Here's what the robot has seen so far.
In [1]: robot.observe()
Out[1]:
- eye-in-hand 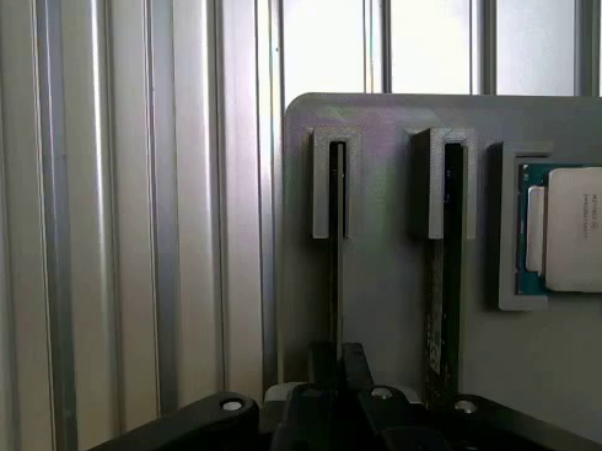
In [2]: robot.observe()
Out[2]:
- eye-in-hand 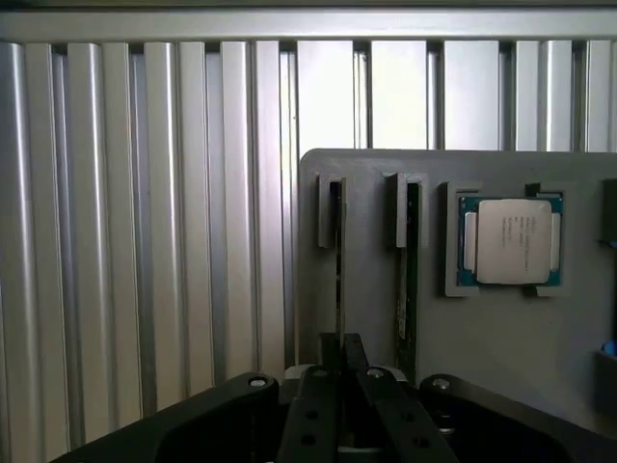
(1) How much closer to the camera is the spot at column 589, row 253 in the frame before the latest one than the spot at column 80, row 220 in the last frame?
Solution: 0.040m
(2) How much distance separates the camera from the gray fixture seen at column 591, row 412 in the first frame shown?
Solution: roughly 0.180m
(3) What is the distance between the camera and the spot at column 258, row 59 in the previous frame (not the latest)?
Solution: roughly 0.178m
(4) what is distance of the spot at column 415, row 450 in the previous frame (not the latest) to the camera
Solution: roughly 0.082m
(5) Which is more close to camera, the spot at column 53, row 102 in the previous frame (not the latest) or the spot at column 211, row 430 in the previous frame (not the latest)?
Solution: the spot at column 211, row 430 in the previous frame (not the latest)
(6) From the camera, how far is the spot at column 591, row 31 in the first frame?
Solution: roughly 0.184m
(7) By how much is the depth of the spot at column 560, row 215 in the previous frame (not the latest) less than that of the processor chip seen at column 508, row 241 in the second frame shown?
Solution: 0.025m
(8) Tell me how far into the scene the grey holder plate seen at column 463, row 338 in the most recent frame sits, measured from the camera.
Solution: roughly 0.202m
